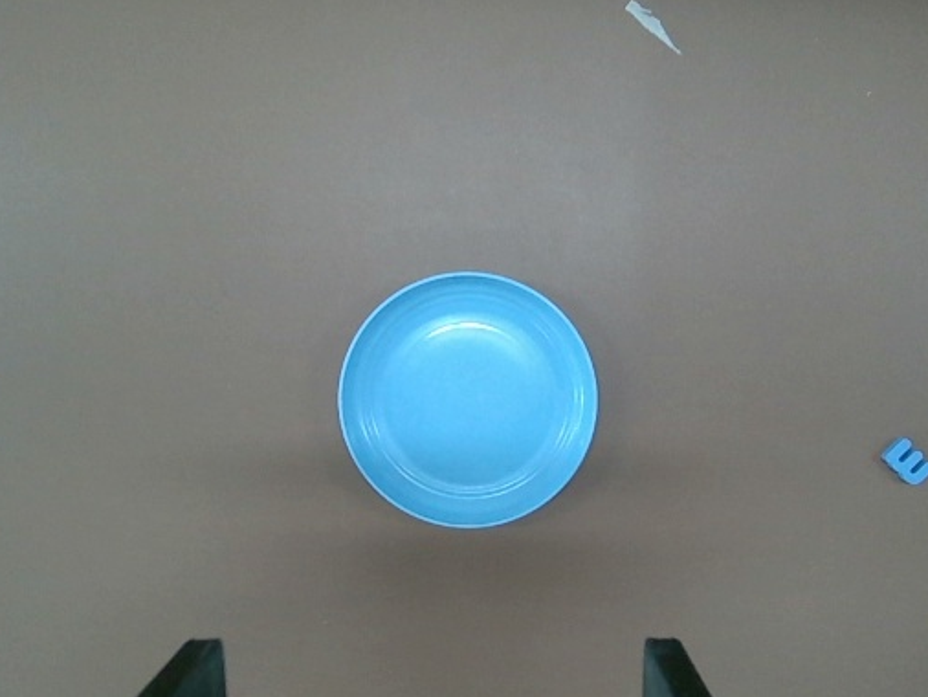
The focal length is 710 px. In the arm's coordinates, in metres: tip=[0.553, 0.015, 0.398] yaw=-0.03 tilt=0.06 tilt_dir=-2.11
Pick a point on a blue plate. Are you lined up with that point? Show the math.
Blue plate: pixel (468, 386)
Going straight down, the gripper lands at: (482, 395)
Error right in the picture ≈ -0.010 m
Error up in the picture ≈ 0.008 m
Picture right, in the arm's axes = (cos(yaw), sin(yaw)) = (cos(-0.03), sin(-0.03)) = (1.000, -0.030)
Picture up, in the arm's axes = (-sin(yaw), cos(yaw)) = (0.030, 1.000)
Move = error right · picture right + error up · picture up = -0.010 · (1.000, -0.030) + 0.008 · (0.030, 1.000) = (-0.010, 0.008) m
New position = tip + move = (0.553, 0.015) + (-0.010, 0.008) = (0.543, 0.023) m
Length of the move = √((-0.010)² + 0.008²) = 0.013 m
Lined up (within 0.02 m)? 0.013 < 0.02, so yes
